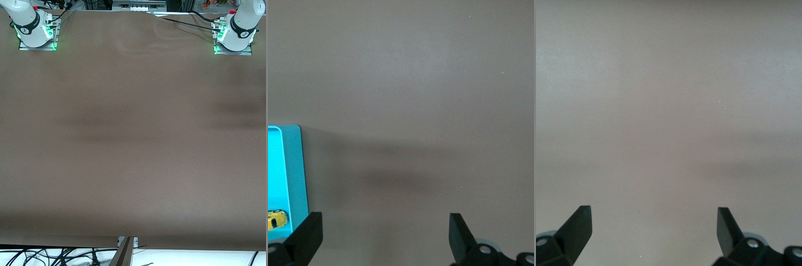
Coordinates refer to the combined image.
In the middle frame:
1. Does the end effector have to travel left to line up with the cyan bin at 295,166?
yep
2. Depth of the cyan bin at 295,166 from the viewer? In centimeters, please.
The cyan bin at 295,166 sits about 51.1 cm away.
